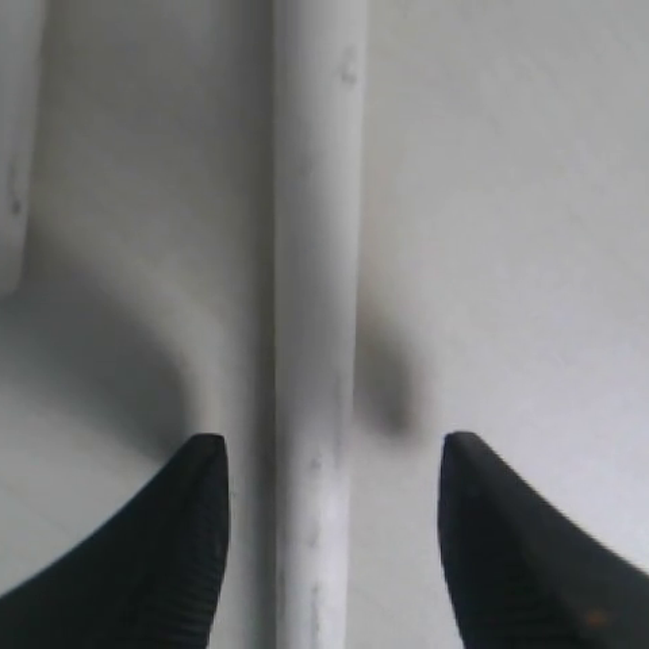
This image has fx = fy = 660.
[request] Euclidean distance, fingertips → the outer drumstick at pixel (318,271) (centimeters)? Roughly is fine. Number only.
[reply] 4
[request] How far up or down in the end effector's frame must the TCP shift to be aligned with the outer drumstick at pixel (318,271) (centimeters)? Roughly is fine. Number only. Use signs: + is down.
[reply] -4
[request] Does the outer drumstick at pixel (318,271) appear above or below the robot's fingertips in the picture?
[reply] above
